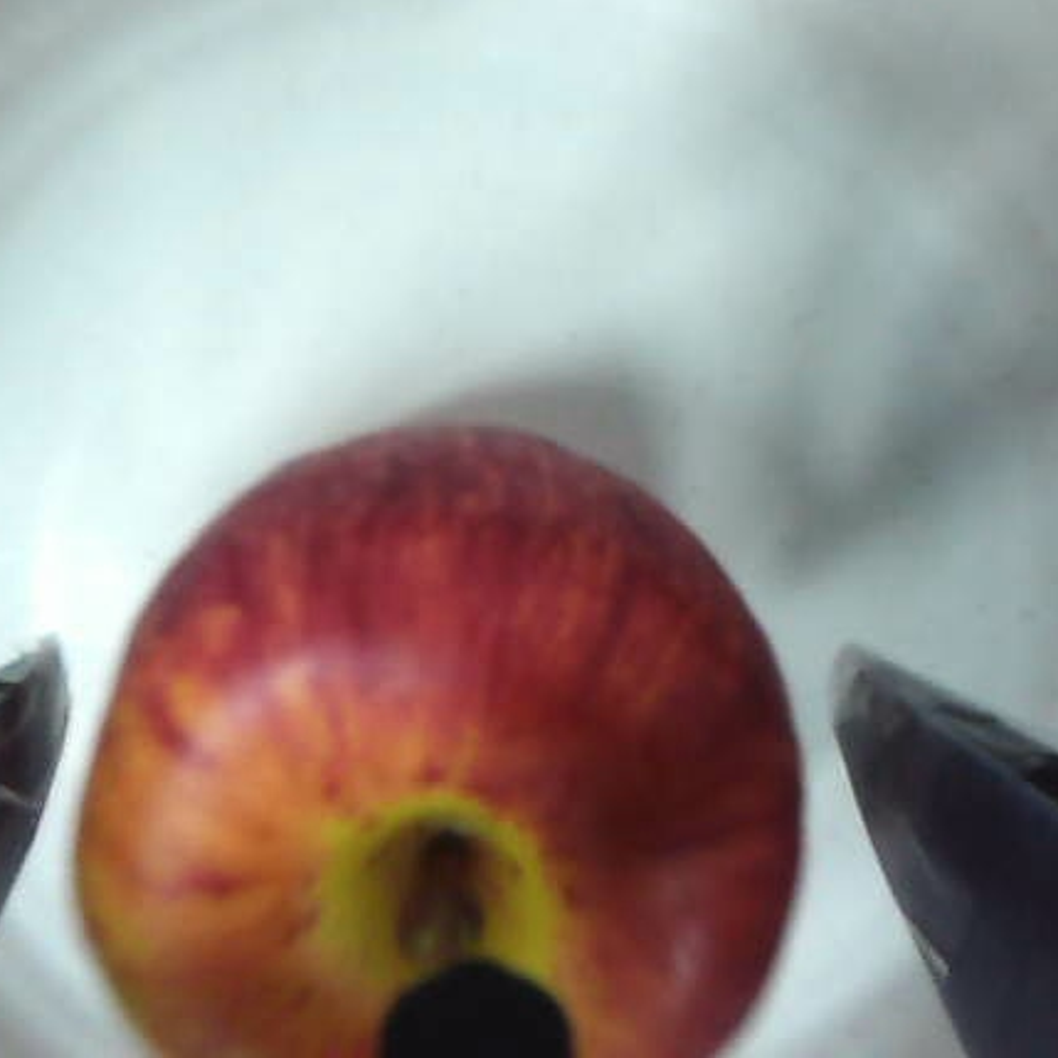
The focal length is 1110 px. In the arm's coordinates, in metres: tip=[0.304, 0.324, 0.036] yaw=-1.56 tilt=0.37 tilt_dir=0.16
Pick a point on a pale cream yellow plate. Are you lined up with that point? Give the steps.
Pale cream yellow plate: at (20, 247)
Going straight down, the gripper lands at: (457, 678)
Error right in the image ≈ -0.058 m
Error up in the image ≈ 0.054 m
Image right, in the arm's axes = (cos(yaw), sin(yaw)) = (cos(-1.56), sin(-1.56)) = (0.011, -1.000)
Image up, in the arm's axes = (-sin(yaw), cos(yaw)) = (1.000, 0.011)
Move = error right × image right + error up × image up = -0.058 × (0.011, -1.000) + 0.054 × (1.000, 0.011) = (0.053, 0.059) m
New position = tip + move = (0.304, 0.324) + (0.053, 0.059) = (0.357, 0.383) m
Length of the move = √(0.053² + 0.059²) = 0.079 m
Lined up (within 0.02 m)? 0.079 ≥ 0.02, so no
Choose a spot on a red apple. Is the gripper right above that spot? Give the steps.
Red apple: at (445, 738)
Going straight down, the gripper lands at: (457, 678)
Error right in the image ≈ 0.001 m
Error up in the image ≈ 0.005 m (measured in the arm's xy plane; from this camera angle, the point appears below the landing spot)
Image right, in the arm's axes = (cos(yaw), sin(yaw)) = (cos(-1.56), sin(-1.56)) = (0.011, -1.000)
Image up, in the arm's axes = (-sin(yaw), cos(yaw)) = (1.000, 0.011)
Move = error right × image right + error up × image up = 0.001 × (0.011, -1.000) + 0.005 × (1.000, 0.011) = (0.005, -0.001) m
New position = tip + move = (0.304, 0.324) + (0.005, -0.001) = (0.309, 0.323) m
Length of the move = √(0.005² + (-0.001)²) = 0.005 m
Lined up (within 0.02 m)? 0.005 < 0.02, so yes
